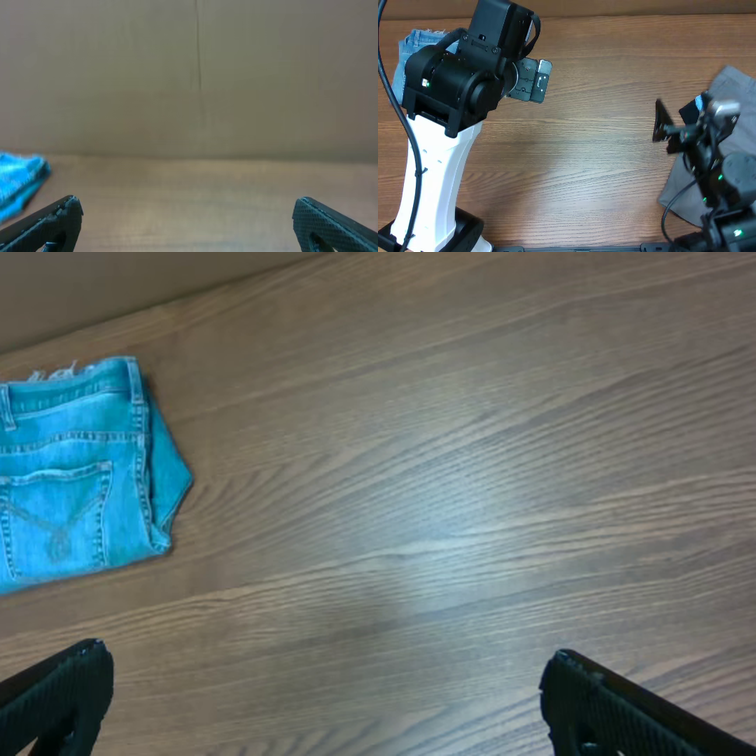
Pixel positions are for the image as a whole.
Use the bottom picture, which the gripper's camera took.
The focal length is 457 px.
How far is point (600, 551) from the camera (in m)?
0.453
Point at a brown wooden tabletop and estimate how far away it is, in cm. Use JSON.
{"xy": [469, 491], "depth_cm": 48.3}
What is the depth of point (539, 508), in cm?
46.9
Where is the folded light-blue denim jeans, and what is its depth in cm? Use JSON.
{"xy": [70, 469], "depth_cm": 49.6}
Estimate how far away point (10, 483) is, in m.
0.507
